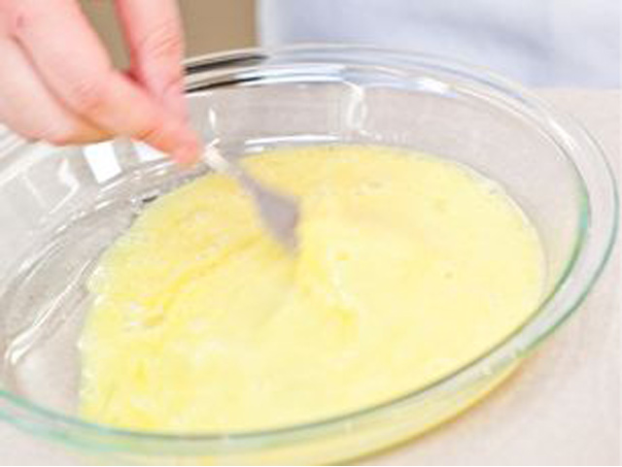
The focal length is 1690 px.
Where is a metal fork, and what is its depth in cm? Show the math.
Position in the image: (262, 198)
Edge pixels: (208, 145), (296, 238)
Apparent span = √((296 − 208)² + (238 − 145)²) = 128 px
True span ≈ 5.5 cm
Depth = focal length × true span / apparent span = 1690 × 5.5 / 128 = 72.6 cm
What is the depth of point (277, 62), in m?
0.820
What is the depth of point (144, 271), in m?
0.726
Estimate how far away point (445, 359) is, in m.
0.644
